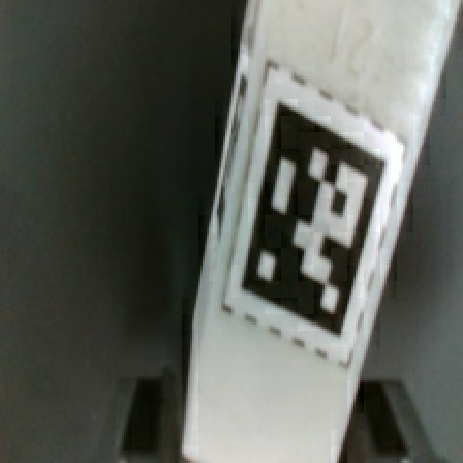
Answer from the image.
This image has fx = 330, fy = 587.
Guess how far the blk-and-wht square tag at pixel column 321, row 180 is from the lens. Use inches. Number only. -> 2.5
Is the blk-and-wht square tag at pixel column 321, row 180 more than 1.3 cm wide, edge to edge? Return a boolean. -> True
